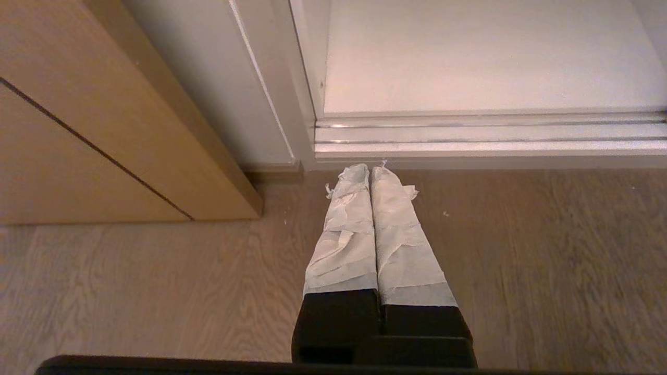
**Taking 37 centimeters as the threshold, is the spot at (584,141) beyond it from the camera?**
yes

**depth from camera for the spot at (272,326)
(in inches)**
I'd say 25.9 inches.

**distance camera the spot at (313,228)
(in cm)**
72.8 centimeters.

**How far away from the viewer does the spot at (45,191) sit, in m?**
The camera is 0.619 meters from the spot at (45,191).

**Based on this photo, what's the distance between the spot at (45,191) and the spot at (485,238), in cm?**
Best guess: 85.0 centimeters.

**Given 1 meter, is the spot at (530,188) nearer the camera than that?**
yes

